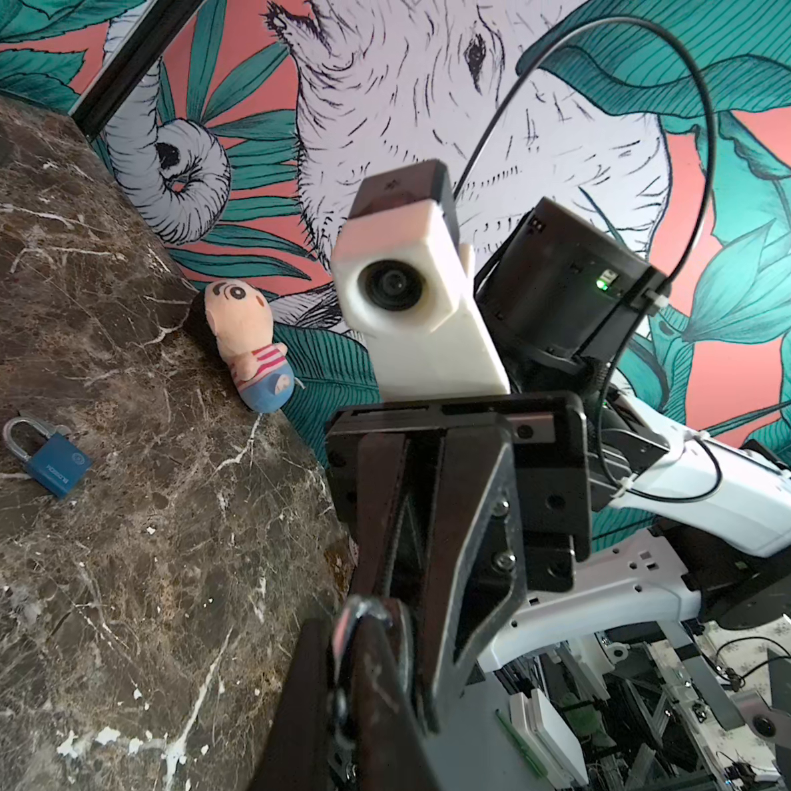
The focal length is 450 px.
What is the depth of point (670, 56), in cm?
52.7
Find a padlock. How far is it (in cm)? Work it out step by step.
Pixel: (56, 464)
Edges: (7, 421), (78, 481)
Size in the image = √((78 − 7)² + (481 − 421)²) = 93 px
Real size ≈ 6.6 cm
Depth = focal length × real size ÷ size in the image = 450 × 6.6 ÷ 93 = 31.9 cm
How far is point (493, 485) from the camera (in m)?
0.141
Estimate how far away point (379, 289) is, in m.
0.136
